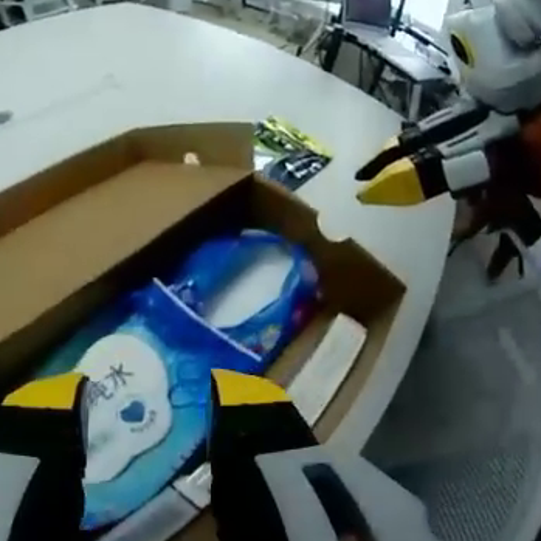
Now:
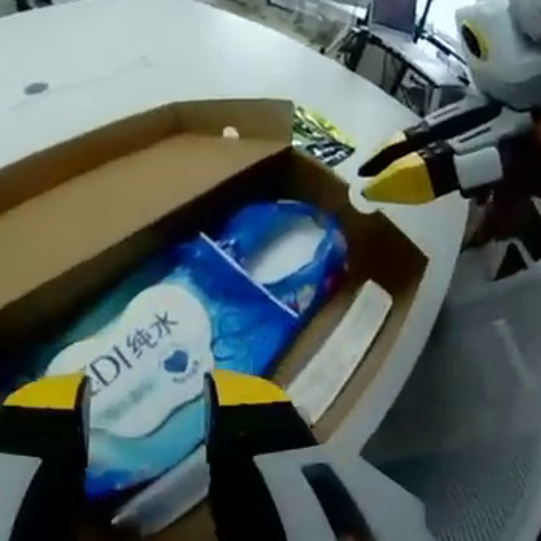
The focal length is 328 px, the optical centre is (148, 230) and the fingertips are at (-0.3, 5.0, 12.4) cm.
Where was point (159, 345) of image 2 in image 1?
[115, 396]
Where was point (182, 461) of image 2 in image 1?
[146, 503]
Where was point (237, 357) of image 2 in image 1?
[196, 404]
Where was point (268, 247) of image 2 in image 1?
[231, 284]
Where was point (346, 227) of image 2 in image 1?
[316, 256]
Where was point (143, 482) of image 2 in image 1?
[108, 524]
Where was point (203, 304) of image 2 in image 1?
[159, 353]
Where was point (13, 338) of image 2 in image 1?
out of view
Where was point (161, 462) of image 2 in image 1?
[127, 504]
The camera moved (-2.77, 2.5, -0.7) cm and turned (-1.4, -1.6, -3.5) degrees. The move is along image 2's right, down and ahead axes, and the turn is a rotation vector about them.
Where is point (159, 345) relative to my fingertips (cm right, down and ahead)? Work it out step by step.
Match in image 1: (115, 396)
Lens distortion: too large to triangulate
Depth by eye: about 19.0 cm
Right of the camera: about 0.7 cm
Down from the camera: about 6.9 cm
From the fingertips = (right, down, depth) - fingertips = (0.7, 6.9, 19.0) - (-0.3, 5.0, 12.4) = (1.0, 1.9, 6.6) cm
Would the fingertips close on that exact spot? no
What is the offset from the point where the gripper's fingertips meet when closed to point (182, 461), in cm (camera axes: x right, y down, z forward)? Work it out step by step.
Match in image 1: (146, 503)
Lens distortion: too large to triangulate
Depth by eye: about 16.1 cm
Right of the camera: about 2.0 cm
Down from the camera: about 13.9 cm
From the fingertips = (right, down, depth) - fingertips = (2.0, 13.9, 16.1) - (-0.3, 5.0, 12.4) = (2.3, 8.9, 3.7) cm
Would the fingertips close on that exact spot? no
